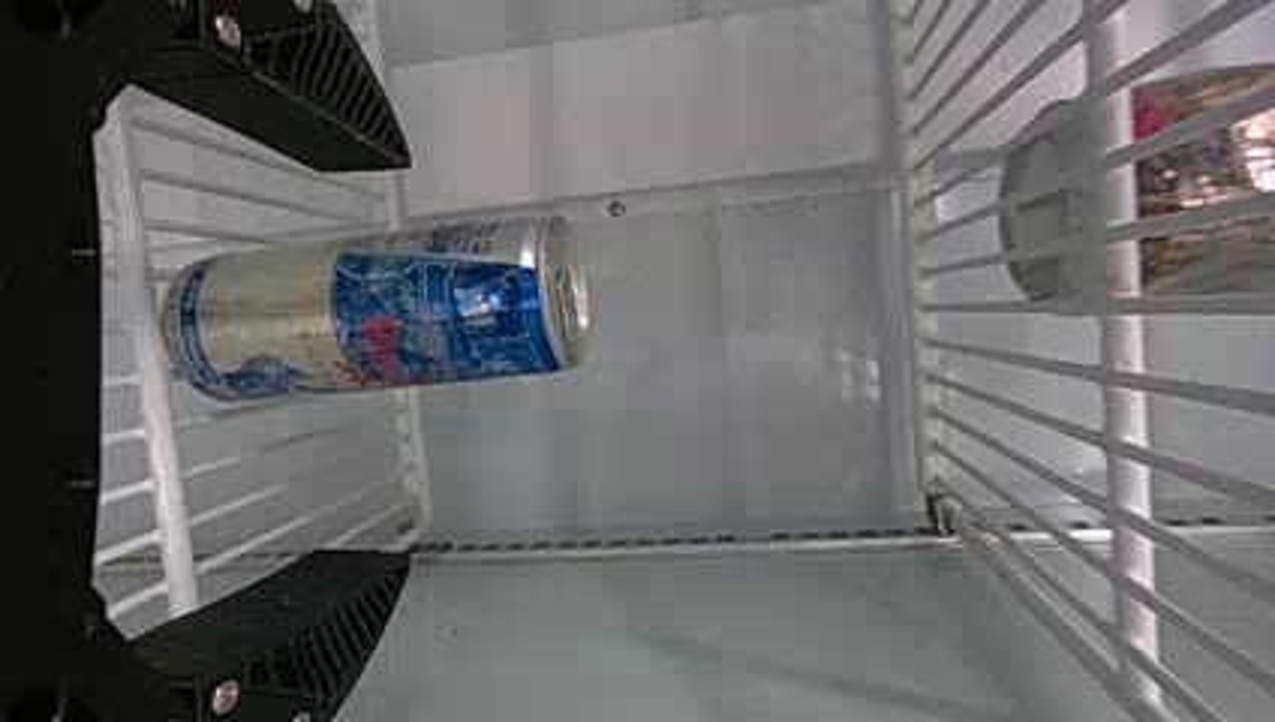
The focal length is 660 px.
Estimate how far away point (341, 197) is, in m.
0.363
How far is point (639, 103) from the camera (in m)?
0.347
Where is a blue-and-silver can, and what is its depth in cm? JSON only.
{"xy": [443, 305], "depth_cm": 19.7}
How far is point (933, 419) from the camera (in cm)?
31.7
